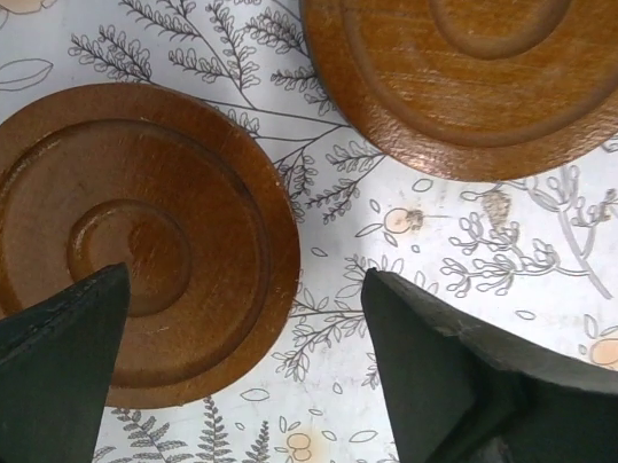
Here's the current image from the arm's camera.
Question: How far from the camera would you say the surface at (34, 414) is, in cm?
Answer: Approximately 8 cm.

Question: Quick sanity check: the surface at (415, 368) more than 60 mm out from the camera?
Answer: Yes.

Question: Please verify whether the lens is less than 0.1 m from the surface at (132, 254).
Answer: No.

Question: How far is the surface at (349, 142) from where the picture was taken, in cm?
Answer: Approximately 16 cm.

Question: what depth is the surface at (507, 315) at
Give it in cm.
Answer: Approximately 18 cm.

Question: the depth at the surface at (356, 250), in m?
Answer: Approximately 0.17 m.

